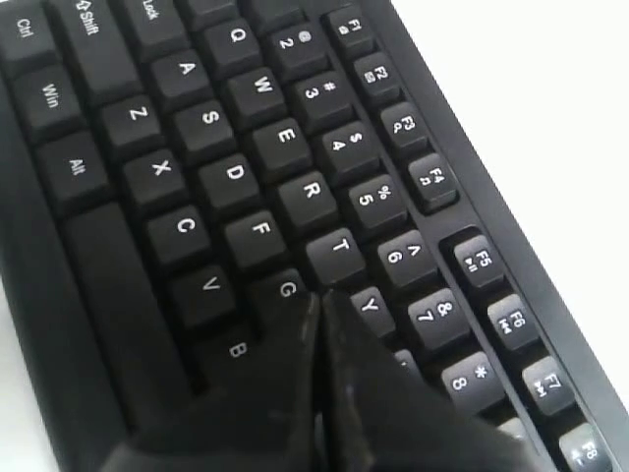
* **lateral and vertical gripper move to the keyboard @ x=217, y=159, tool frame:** 3.0 cm to the left, then 3.9 cm up
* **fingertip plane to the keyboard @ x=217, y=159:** 4.1 cm
